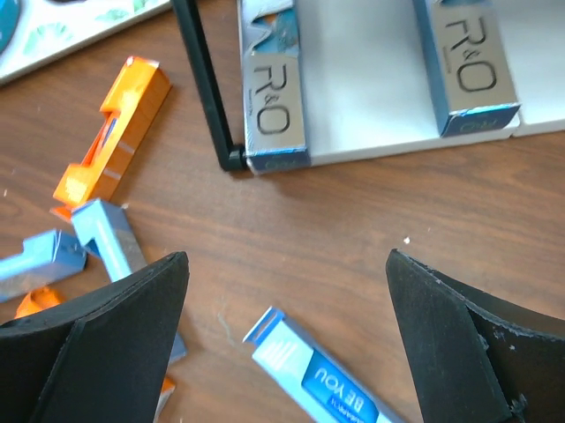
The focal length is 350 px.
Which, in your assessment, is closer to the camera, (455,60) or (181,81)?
(455,60)

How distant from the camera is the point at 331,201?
12.44 inches

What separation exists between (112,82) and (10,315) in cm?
26.7

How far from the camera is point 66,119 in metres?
0.39

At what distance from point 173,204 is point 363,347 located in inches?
8.68

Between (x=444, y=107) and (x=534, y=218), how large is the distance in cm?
12.4

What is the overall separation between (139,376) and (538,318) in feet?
0.35

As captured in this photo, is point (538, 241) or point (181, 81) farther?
point (181, 81)

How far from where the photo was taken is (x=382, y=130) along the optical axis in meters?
0.29

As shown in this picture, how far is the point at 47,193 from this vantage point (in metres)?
0.37

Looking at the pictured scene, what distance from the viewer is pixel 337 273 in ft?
0.99

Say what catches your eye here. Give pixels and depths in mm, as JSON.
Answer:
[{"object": "silver cartons", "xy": [274, 106], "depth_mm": 269}, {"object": "blue carton", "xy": [322, 379], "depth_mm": 263}]

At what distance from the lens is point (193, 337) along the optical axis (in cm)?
31.2

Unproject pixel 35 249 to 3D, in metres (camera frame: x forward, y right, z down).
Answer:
(0.310, -0.230, 0.030)

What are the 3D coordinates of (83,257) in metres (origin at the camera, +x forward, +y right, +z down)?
(0.337, -0.202, 0.040)

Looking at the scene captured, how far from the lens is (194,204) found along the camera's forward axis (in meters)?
0.34

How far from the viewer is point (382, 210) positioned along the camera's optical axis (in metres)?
0.31

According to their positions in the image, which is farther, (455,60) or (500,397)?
(455,60)
